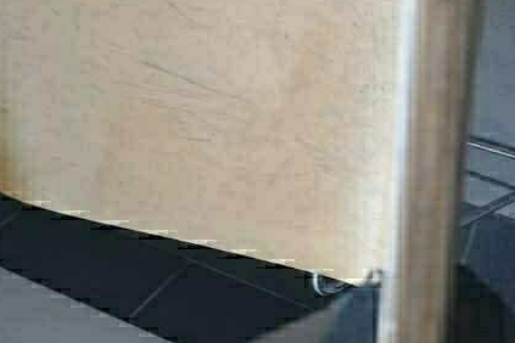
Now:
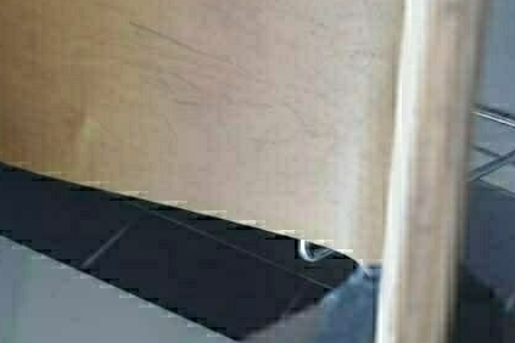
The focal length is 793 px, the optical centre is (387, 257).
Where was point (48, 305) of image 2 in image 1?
out of view
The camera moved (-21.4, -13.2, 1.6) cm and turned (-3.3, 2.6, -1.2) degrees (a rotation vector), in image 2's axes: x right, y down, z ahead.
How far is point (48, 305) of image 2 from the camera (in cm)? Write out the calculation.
Same point in image 1: out of view, so can't triangulate
Depth ≈ 100.4 cm
